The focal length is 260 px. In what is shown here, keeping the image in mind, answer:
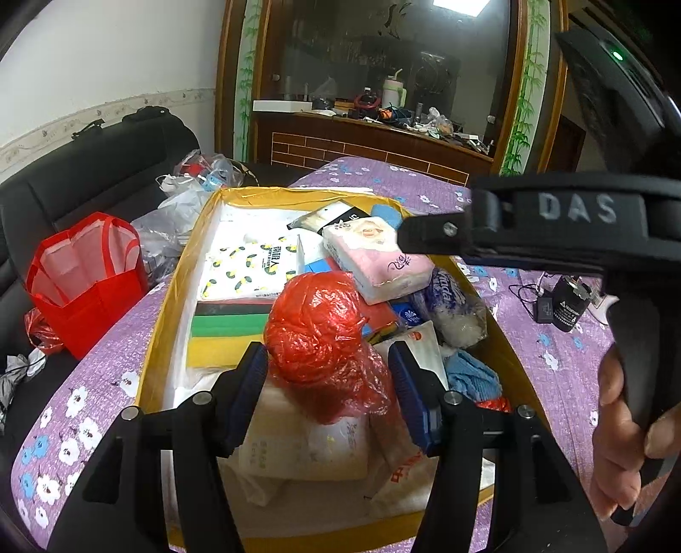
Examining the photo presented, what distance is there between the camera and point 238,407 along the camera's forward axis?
7.5 cm

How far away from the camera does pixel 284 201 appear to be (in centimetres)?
29.7

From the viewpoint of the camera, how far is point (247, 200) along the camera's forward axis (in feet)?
0.93

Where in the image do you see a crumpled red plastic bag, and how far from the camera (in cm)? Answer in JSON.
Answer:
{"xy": [314, 328], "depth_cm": 10.3}

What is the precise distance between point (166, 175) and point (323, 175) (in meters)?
0.78

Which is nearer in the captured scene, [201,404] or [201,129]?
[201,404]

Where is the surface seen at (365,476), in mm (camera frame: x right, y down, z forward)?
(19, 99, 103)

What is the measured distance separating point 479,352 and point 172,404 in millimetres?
218

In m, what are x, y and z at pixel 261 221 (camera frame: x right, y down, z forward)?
(-0.077, -0.067, 0.298)

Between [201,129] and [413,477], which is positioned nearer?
[413,477]

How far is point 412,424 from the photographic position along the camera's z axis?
74 mm

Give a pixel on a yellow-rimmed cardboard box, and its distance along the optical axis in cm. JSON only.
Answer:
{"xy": [170, 306], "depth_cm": 14.5}

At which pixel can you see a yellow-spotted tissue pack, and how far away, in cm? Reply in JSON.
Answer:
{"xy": [251, 272], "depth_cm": 17.4}

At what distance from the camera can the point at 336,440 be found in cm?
11.0

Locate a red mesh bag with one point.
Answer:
[85, 277]

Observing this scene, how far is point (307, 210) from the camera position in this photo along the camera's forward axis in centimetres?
30.8

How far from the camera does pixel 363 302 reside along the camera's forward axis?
17.4cm

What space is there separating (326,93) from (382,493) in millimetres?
1518

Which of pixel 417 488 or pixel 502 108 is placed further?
pixel 502 108

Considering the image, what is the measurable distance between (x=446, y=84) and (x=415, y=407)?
55.82 inches

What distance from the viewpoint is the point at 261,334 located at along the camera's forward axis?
0.487 ft
